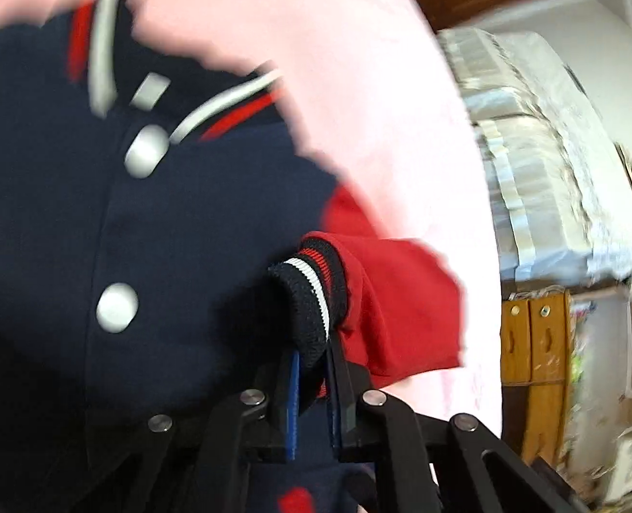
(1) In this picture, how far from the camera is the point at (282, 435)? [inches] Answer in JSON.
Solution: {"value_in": 2.5}
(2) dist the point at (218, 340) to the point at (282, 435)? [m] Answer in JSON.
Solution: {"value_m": 0.052}
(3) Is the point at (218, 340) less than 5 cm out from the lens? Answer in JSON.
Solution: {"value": false}
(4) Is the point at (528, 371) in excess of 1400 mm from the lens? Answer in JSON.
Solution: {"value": false}
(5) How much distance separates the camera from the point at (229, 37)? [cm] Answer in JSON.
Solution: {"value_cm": 15.2}
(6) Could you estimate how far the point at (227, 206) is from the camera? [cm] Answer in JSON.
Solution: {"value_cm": 11.8}
